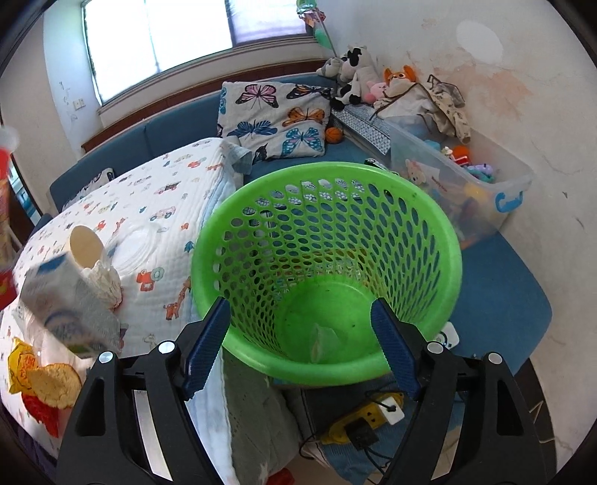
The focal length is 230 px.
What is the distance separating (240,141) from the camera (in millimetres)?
1035

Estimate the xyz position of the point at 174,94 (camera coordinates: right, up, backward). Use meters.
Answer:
(-0.850, 0.983, -1.143)

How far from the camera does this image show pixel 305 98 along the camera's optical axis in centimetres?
102.5

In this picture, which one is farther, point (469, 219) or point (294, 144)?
point (294, 144)

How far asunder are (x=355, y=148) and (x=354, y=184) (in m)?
0.833

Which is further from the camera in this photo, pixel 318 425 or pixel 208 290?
pixel 318 425

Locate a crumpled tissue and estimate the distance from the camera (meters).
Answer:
[106, 283], 0.177 meters

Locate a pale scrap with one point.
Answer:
(322, 341)

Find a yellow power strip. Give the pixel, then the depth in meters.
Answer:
[366,417], 0.305 meters

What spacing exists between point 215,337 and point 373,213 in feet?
0.917

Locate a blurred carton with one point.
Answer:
(67, 298)

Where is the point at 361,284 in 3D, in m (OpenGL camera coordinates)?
(0.116, -0.082, -0.422)

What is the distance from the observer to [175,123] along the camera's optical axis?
1.035m

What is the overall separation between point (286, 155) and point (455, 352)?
3.224ft

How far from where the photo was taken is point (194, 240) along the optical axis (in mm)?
247

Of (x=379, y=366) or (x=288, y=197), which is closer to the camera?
(x=379, y=366)

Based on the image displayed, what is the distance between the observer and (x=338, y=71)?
39.95 inches

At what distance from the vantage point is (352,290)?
433mm

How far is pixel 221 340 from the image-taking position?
0.096m

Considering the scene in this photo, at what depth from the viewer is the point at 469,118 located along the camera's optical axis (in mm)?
545

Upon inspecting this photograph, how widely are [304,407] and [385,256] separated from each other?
1.089 feet

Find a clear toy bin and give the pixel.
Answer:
[503, 186]
